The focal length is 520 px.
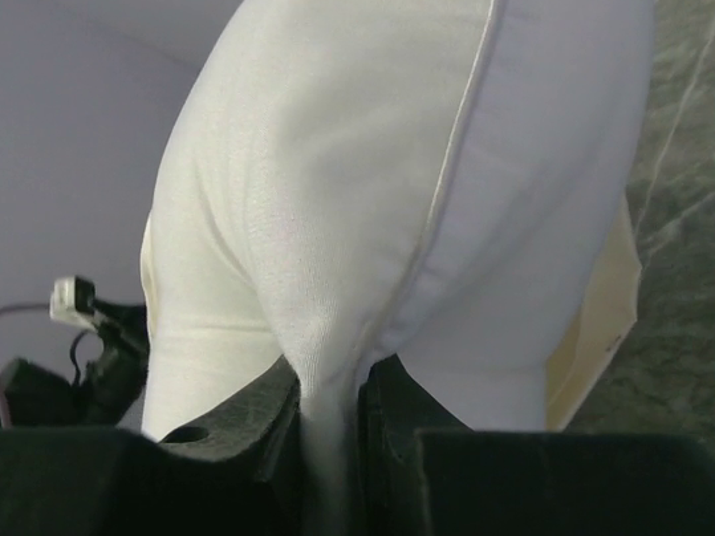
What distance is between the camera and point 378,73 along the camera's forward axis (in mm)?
141

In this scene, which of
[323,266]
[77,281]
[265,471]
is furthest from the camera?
[77,281]

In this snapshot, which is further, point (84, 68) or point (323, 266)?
point (84, 68)

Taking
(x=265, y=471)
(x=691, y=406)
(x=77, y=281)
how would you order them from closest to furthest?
(x=265, y=471)
(x=691, y=406)
(x=77, y=281)

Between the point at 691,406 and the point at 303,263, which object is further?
the point at 691,406

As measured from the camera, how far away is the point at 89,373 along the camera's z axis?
54.0 centimetres

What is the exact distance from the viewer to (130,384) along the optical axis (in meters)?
0.536

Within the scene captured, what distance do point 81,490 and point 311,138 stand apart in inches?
4.50

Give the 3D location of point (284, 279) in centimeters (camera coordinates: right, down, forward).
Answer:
(-1.7, 0.3, 12.2)

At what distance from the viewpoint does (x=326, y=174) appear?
0.131 m

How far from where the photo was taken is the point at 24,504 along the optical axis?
0.031 m

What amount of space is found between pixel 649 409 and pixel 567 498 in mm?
442

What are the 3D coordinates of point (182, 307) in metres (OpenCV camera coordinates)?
(-0.061, 0.014, 0.181)

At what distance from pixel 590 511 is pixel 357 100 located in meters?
0.124

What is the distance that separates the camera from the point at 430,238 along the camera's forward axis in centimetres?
12.8

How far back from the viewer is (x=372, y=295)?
4.68 inches

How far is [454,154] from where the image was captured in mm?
135

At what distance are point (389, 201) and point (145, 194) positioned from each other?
2.811 ft

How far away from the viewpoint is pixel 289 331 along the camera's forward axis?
11.6cm

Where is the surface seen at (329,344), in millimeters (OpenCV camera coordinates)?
(-6, 16, 112)

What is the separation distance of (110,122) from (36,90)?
0.360 ft

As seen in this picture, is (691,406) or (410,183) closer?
(410,183)

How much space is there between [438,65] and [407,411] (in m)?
0.096
